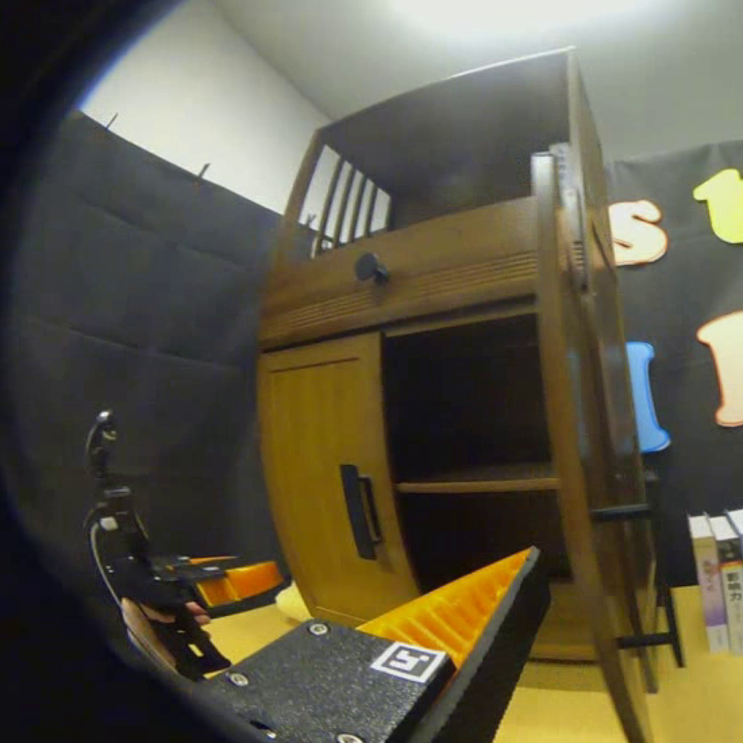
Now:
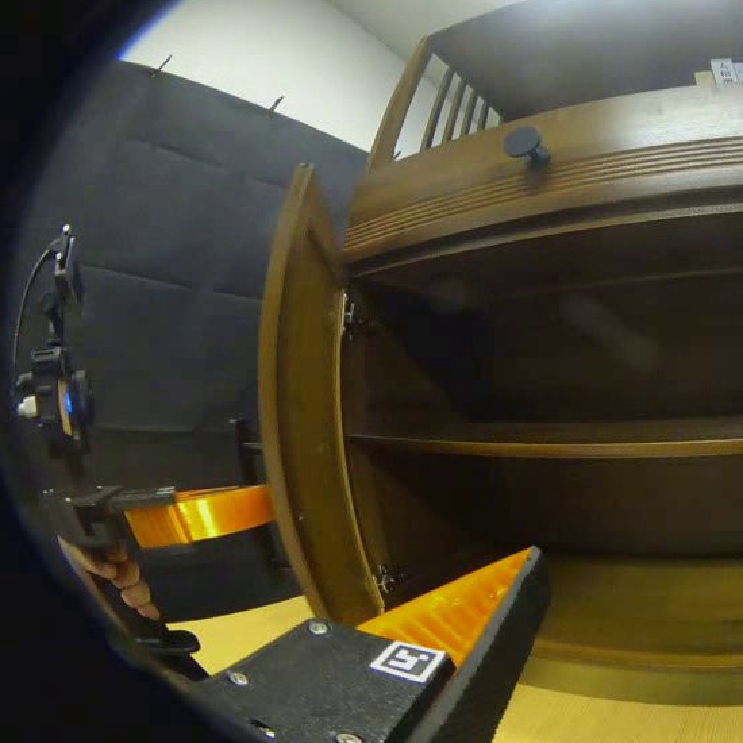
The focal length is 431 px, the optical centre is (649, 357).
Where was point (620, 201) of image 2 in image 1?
[430, 312]
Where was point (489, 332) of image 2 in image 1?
hidden
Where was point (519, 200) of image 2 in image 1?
[371, 309]
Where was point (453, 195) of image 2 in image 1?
[329, 302]
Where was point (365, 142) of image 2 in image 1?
[285, 206]
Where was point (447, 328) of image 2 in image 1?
hidden
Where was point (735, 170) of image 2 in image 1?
[504, 283]
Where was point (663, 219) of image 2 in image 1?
[459, 324]
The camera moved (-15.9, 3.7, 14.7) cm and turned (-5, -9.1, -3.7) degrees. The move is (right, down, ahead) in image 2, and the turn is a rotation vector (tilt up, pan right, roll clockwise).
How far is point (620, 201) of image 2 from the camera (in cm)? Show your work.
In image 1: (430, 312)
Lens distortion: too large to triangulate
Depth ≈ 36.2 cm
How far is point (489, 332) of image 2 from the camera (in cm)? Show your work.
In image 1: hidden, so can't triangulate
Depth ≈ 76.4 cm
